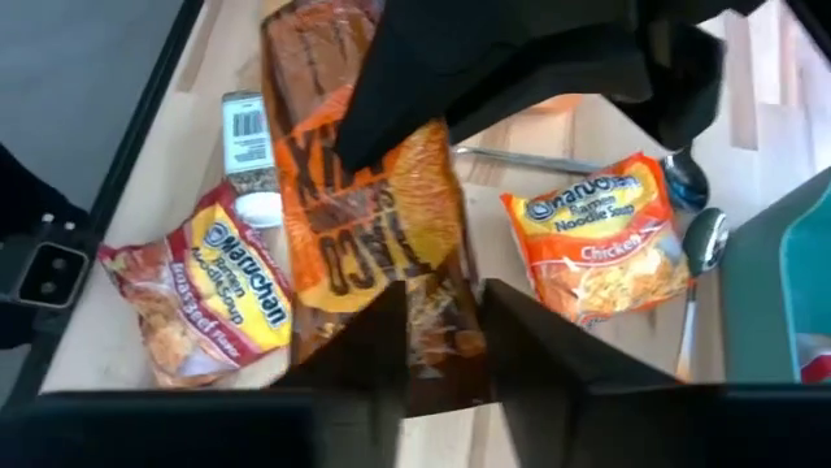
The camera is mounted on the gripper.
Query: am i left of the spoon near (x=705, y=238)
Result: Yes.
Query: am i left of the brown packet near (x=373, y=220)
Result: No.
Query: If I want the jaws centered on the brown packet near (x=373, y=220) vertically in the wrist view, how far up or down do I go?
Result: 0.8 inches up.
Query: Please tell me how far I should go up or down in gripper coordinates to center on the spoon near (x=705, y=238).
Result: 2.6 inches down.
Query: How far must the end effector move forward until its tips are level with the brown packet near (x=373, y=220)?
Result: 0.3 inches.
